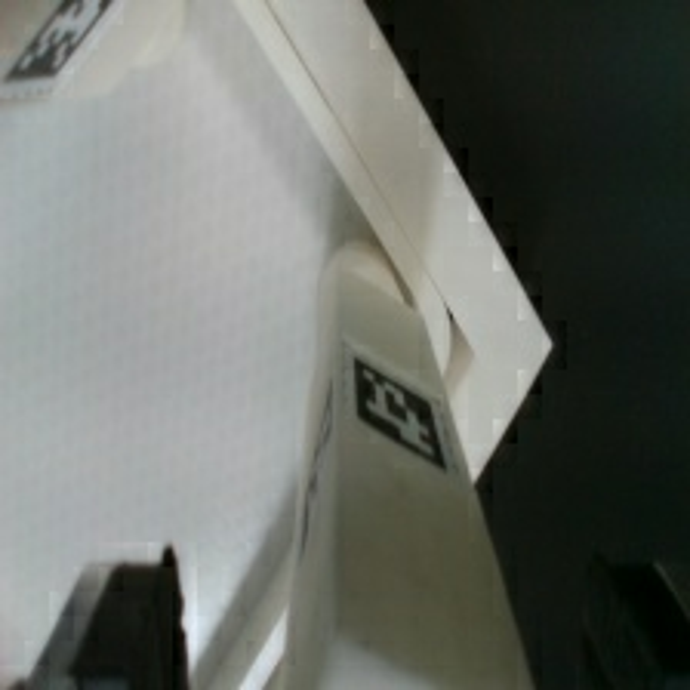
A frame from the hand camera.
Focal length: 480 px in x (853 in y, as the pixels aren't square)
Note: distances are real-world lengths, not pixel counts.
The straight-line distance between pixel (26, 143) and pixel (411, 78) is 14 centimetres.
As far as I can tell, pixel (411, 78) is 18 centimetres from the camera.
Looking through the camera, pixel (556, 195) is about 19 centimetres away.
From the lens, pixel (41, 435) is about 19 centimetres away.
Straight-line distance, pixel (401, 90) to pixel (534, 251): 8 centimetres.
Pixel (41, 435) and pixel (324, 509) sit about 16 centimetres from each other.
